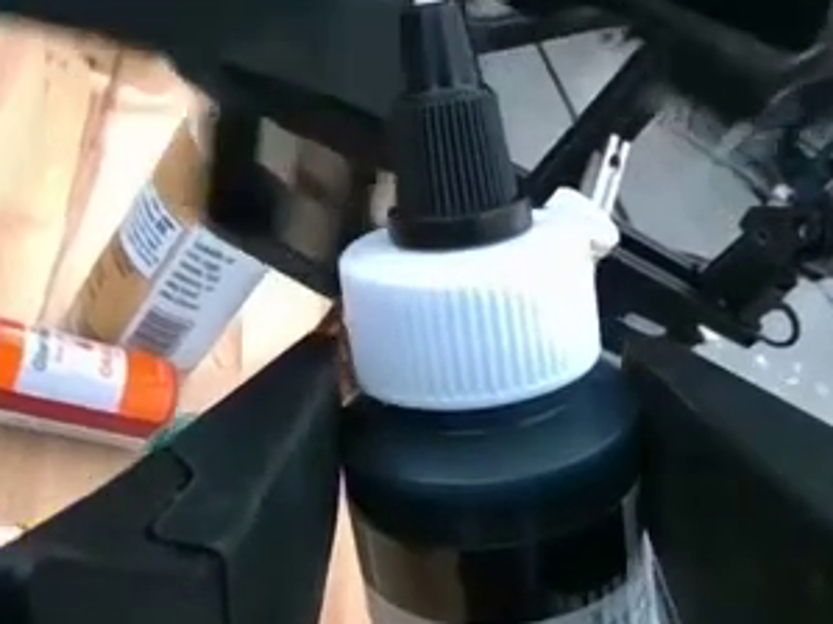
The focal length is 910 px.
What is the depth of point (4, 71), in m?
0.470
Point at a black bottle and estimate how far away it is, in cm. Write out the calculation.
Pixel: (488, 422)
Edge pixels: (357, 377), (601, 353)
Size in pixels = sqrt((601 - 357)**2 + (377 - 353)**2) = 245 px
Real size ~ 2.5 cm
Distance = focal length * real size / size in pixels = 910 * 2.5 / 245 = 9.3 cm
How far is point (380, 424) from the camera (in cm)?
9.1
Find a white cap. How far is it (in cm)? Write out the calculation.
Pixel: (475, 327)
Edge pixels: (348, 335), (595, 290)
Size in pixels = sqrt((595 - 348)**2 + (335 - 290)**2) = 251 px
Real size ~ 2.6 cm
Distance = focal length * real size / size in pixels = 910 * 2.6 / 251 = 9.4 cm
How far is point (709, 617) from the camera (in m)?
0.083
